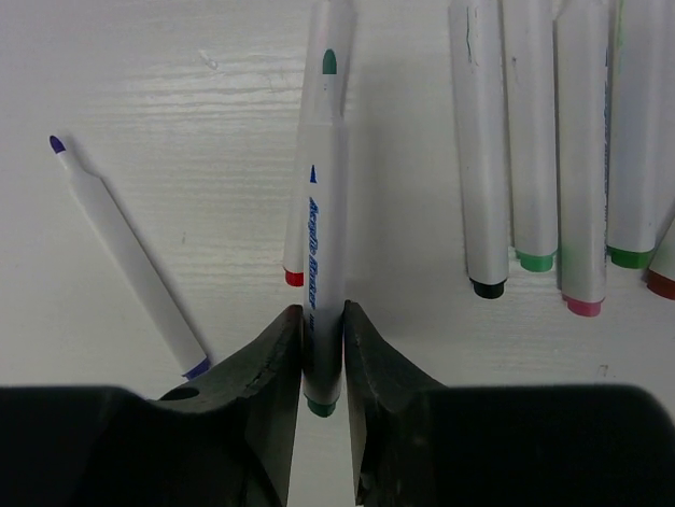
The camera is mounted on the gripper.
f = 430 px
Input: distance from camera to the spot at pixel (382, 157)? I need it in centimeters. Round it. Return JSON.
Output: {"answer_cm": 14}
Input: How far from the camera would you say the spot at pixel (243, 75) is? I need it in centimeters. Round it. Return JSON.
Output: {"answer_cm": 14}
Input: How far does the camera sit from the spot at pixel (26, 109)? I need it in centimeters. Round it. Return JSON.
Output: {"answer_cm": 16}
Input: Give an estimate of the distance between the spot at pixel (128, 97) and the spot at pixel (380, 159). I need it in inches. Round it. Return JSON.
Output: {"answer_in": 4}
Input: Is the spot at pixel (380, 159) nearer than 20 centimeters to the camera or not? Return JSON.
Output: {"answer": true}
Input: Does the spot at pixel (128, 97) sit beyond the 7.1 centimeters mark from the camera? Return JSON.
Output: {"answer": true}
